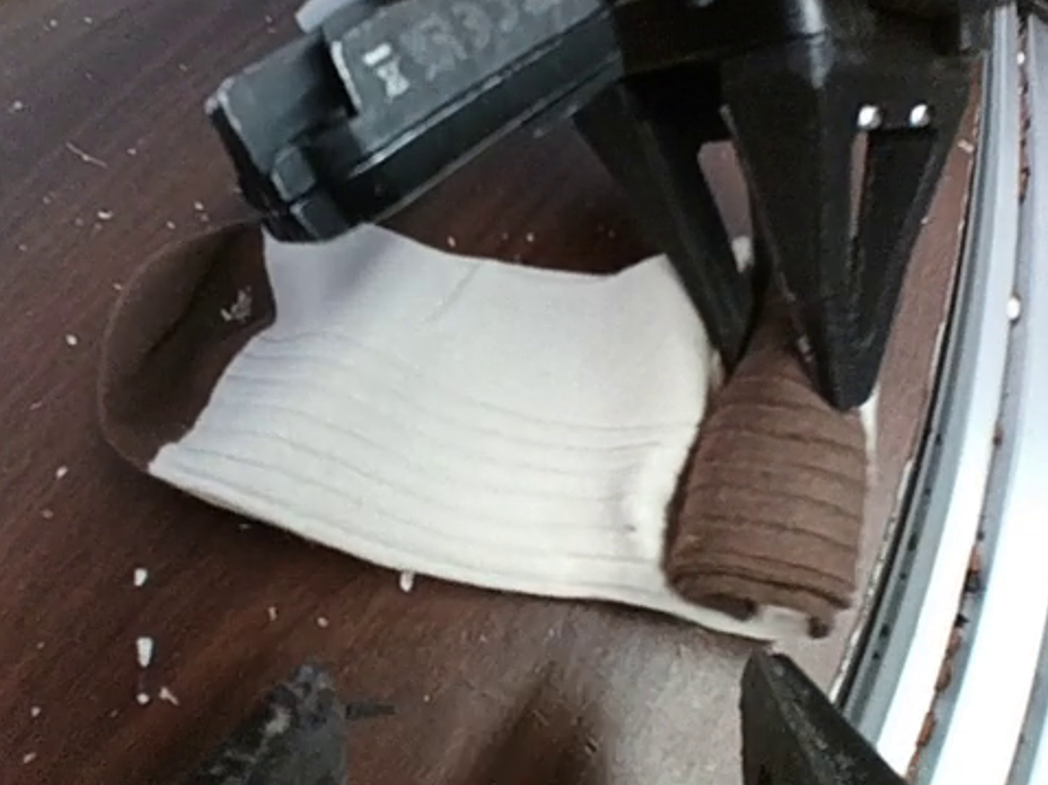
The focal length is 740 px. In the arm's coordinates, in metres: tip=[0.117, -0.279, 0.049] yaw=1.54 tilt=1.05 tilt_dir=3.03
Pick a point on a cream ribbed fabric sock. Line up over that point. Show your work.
Cream ribbed fabric sock: pixel (439, 415)
Spot straight below the gripper: (514, 714)
Gap right in the image ≈ -0.017 m
Gap up in the image ≈ 0.061 m
Image right, in the arm's axes = (cos(yaw), sin(yaw)) = (cos(1.54), sin(1.54)) = (0.031, 1.000)
Image up, in the arm's axes = (-sin(yaw), cos(yaw)) = (-1.000, 0.031)
Move = gap right × image right + gap up × image up = -0.017 × (0.031, 1.000) + 0.061 × (-1.000, 0.031) = (-0.062, -0.015) m
Goal = tip + move = (0.117, -0.279) + (-0.062, -0.015) = (0.055, -0.294) m
Distance to move = √((-0.062)² + (-0.015)²) = 0.064 m
Lined up to begin with (within 0.02 m)? 0.064 ≥ 0.02, so no
